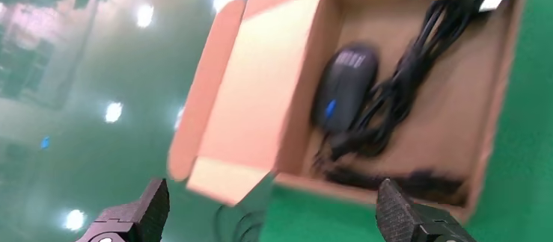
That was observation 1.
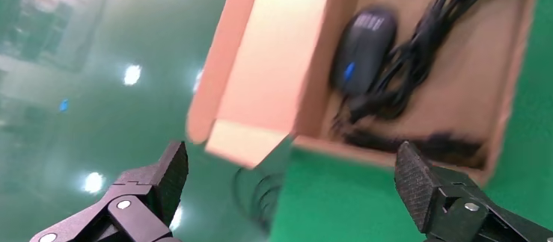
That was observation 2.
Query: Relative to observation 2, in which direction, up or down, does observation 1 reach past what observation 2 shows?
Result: up
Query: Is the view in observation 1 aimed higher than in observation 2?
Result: yes
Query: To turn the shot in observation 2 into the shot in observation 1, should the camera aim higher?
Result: yes
